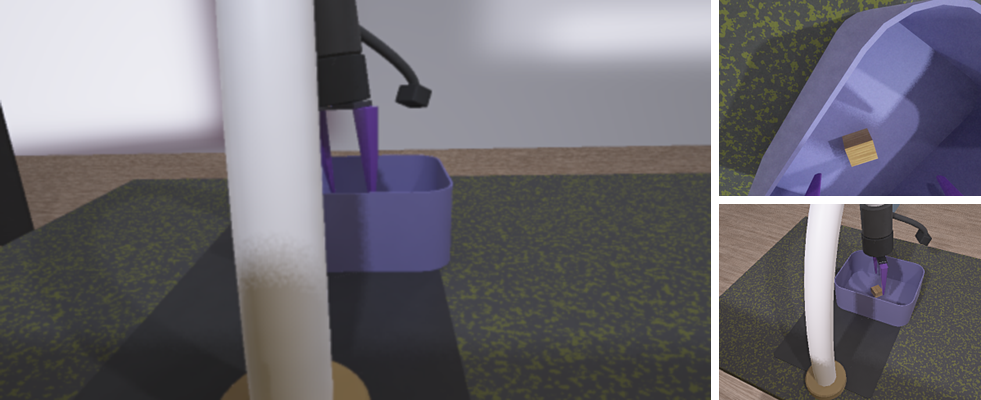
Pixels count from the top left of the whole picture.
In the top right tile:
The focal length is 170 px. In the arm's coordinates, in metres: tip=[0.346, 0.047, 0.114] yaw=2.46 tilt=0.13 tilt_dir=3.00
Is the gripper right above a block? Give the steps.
Block: pixel (859, 147)
Going straight down, the gripper lands at: (868, 150)
Offset right in the picture ≈ -0.010 m
Offset up in the picture ≈ 0.004 m
Picture right, in the arm's axes = (cos(yaw), sin(yaw)) = (cos(2.46), sin(2.46)) = (-0.777, 0.630)
Picture up, in the arm's axes = (-sin(yaw), cos(yaw)) = (-0.630, -0.777)
Move = offset right · picture right + offset up · picture up = -0.010 · (-0.777, 0.630) + 0.004 · (-0.630, -0.777) = (0.005, -0.009) m
Goal = tip + move = (0.346, 0.047) + (0.005, -0.009) = (0.351, 0.038) m
Distance to move = √(0.005² + (-0.009)²) = 0.010 m
Lined up (within 0.02 m)? 0.010 < 0.02, so yes
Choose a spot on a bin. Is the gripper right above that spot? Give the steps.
Bin: pixel (908, 114)
Going straight down, the gripper lands at: (868, 150)
Offset right in the picture ≈ 0.044 m
Offset up in the picture ≈ 0.025 m
Picture right, in the arm's axes = (cos(yaw), sin(yaw)) = (cos(2.46), sin(2.46)) = (-0.777, 0.630)
Picture up, in the arm's axes = (-sin(yaw), cos(yaw)) = (-0.630, -0.777)
Move = offset right · picture right + offset up · picture up = 0.044 · (-0.777, 0.630) + 0.025 · (-0.630, -0.777) = (-0.050, 0.008) m
Goal = tip + move = (0.346, 0.047) + (-0.050, 0.008) = (0.296, 0.055) m
Distance to move = √((-0.050)² + 0.008²) = 0.051 m
Lined up (within 0.02 m)? 0.051 ≥ 0.02, so no
